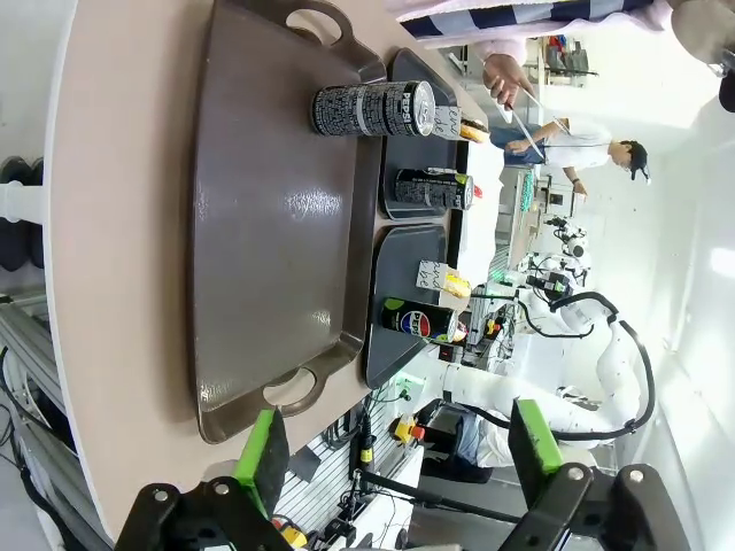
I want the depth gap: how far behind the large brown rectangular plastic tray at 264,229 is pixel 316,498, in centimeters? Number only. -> 50.0
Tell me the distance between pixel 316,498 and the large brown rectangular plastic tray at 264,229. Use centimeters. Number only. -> 75.7
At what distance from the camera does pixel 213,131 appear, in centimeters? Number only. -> 32.2
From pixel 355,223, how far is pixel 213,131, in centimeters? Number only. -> 25.8
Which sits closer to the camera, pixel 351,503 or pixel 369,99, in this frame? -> pixel 369,99
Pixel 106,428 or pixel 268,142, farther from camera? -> pixel 268,142
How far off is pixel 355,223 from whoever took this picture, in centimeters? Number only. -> 54.6
